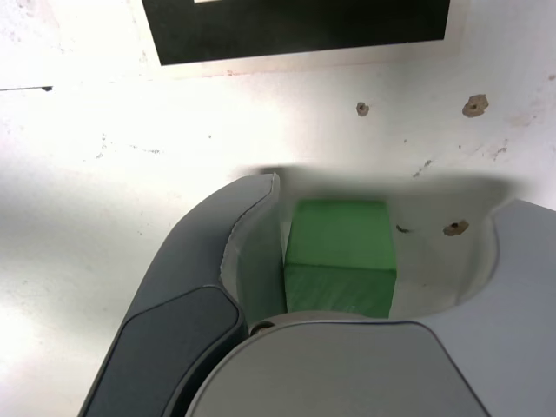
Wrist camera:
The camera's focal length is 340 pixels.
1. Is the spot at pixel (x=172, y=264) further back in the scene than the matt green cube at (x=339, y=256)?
nope
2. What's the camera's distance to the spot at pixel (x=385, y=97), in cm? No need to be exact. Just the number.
12
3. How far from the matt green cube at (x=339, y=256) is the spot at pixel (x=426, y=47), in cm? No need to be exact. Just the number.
7
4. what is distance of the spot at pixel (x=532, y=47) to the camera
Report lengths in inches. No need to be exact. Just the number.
4
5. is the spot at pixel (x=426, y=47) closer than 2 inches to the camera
nope
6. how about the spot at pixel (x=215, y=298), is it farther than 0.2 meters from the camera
nope
